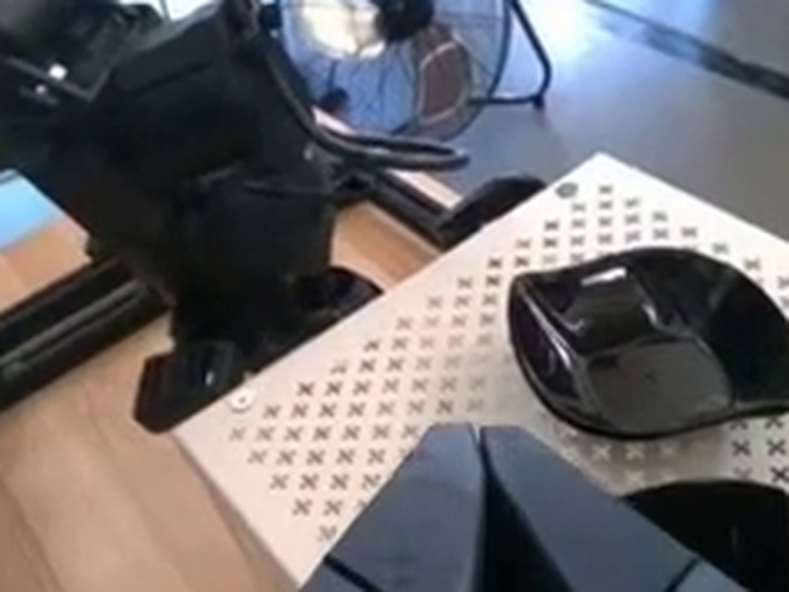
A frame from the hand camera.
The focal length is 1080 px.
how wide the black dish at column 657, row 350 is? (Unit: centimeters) 8.8 cm or so.
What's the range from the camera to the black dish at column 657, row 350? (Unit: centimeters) Maybe 37.2 cm.
